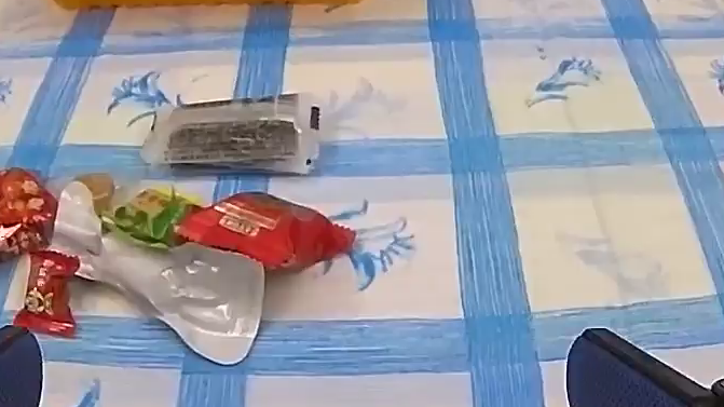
| less depth (the small red candy at (49, 294) vs the dark seaweed packet at (237, 132)) | small red candy |
| the red bar at (270, 229) range from camera (m) | 0.321 |
| physical length of the dark seaweed packet at (237, 132) (m) | 0.088 |
